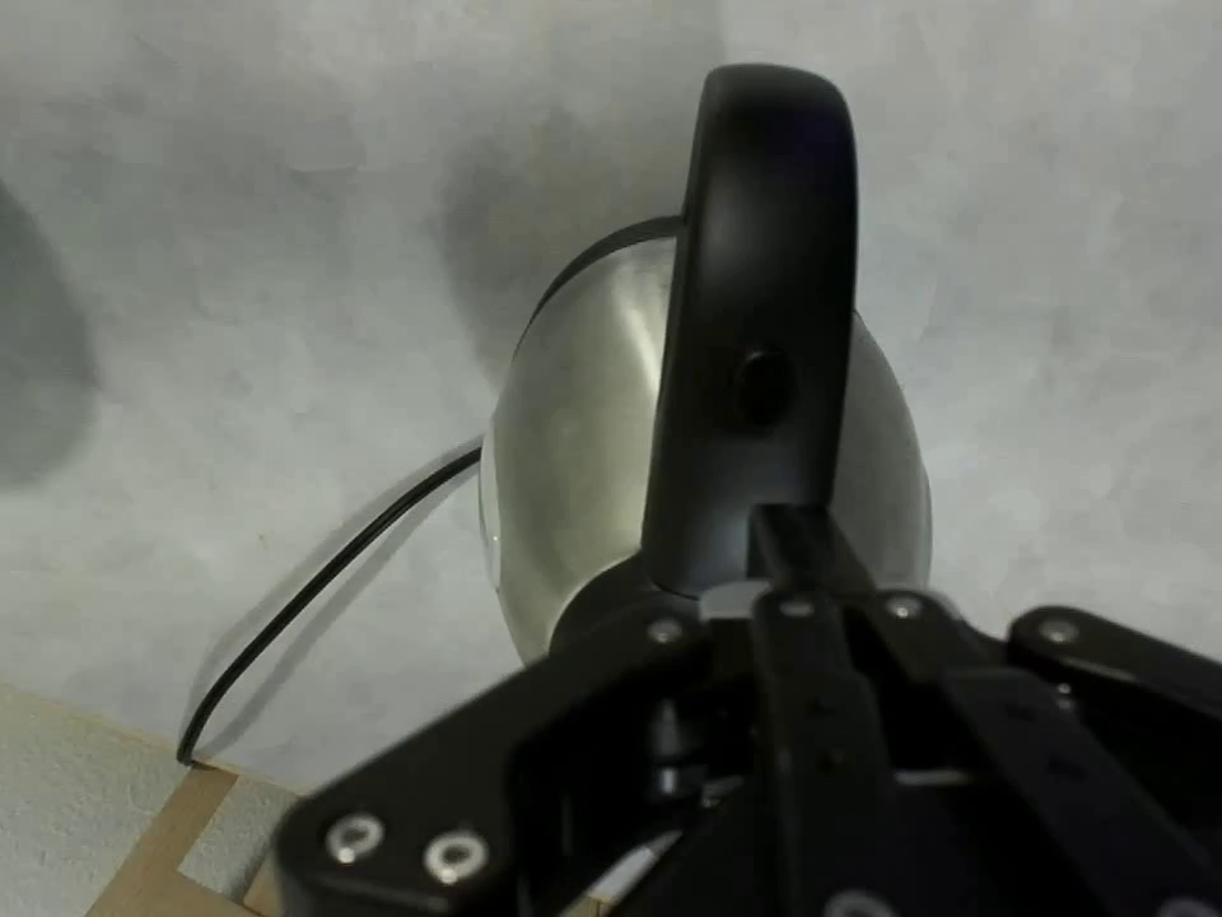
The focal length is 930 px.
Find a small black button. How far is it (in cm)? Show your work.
Location: (766, 386)
Edges: (760, 350), (768, 425)
Apparent size = √((768 - 760)² + (425 - 350)²) = 75 px
Real size ≈ 1.6 cm
Distance = focal length · real size / apparent size = 930 · 1.6 / 75 = 19.8 cm
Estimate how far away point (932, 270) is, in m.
0.41
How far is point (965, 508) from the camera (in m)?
0.46
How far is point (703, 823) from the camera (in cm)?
9.1
